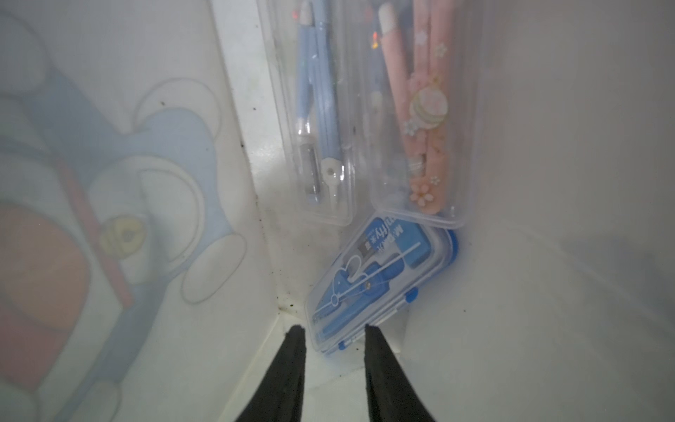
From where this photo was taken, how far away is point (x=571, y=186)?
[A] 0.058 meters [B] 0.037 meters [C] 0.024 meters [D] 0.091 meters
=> [D]
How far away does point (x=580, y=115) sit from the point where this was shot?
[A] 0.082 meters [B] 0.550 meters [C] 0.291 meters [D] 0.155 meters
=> [A]
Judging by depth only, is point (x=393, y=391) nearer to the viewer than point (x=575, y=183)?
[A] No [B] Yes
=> [B]
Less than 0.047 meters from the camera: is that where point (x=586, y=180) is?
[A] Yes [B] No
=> [B]
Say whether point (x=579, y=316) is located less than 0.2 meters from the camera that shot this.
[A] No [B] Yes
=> [B]
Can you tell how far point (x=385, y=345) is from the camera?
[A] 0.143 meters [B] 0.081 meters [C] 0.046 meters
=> [B]
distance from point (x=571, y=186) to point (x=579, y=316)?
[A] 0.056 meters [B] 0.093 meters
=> [A]
